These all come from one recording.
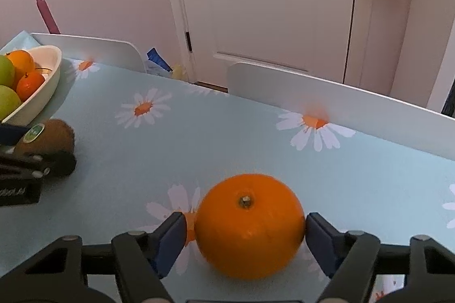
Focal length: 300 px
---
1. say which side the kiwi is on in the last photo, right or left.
left
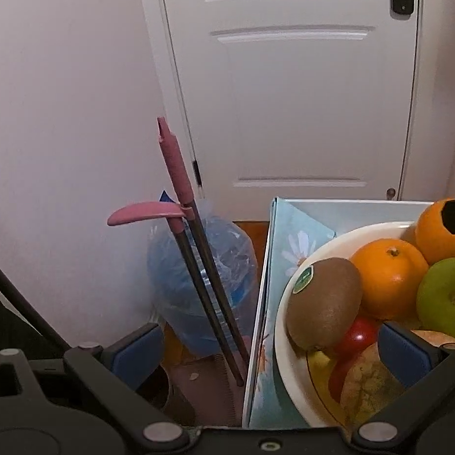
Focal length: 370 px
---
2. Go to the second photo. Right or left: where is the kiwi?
right
